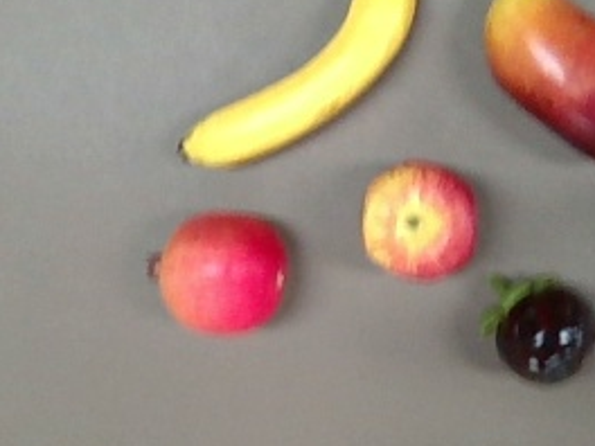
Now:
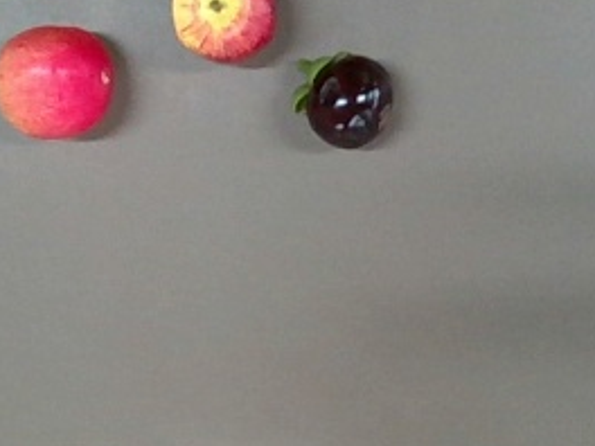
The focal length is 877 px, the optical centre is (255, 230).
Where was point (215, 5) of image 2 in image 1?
[412, 222]
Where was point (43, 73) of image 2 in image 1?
[217, 273]
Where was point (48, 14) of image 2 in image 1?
[223, 195]
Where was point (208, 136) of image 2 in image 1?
[380, 342]
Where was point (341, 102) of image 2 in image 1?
[539, 338]
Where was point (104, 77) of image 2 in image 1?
[279, 279]
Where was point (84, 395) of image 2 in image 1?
out of view
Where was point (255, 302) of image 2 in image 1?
out of view
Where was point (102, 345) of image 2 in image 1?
out of view
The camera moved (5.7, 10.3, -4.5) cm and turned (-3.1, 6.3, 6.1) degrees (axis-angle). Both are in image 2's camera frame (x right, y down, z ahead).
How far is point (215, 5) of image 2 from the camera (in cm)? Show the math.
In image 1: (412, 222)
Lens distortion: small
Corrected for the turn = (412, 222) rotated by (3.1, -6.3, -6.1) degrees = (310, 164)
Parallax in y = 164 - 5 = 159 px
Pixels from centre = 164 - 230 = -66 px
Depth = (focal length * move down - pixels from centre * move ahead) / parallax = (877 * 10.3 - (-66) * (-4.5)) / 159 = (9033.1 - 297) / 159 = 8736.1 / 159 = 54.9 cm
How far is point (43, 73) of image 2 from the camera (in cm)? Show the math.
In image 1: (217, 273)
Lens distortion: small
Corrected for the turn = (217, 273) rotated by (3.1, -6.3, -6.1) degrees = (122, 235)
Parallax in y = 235 - 73 = 162 px
Pixels from centre = 235 - 230 = 5 px
Depth = (focal length * move down - pixels from centre * move ahead) / parallax = (877 * 10.3 - 5 * (-4.5)) / 162 = (9033.1 - (-22.5)) / 162 = 9055.6 / 162 = 55.9 cm
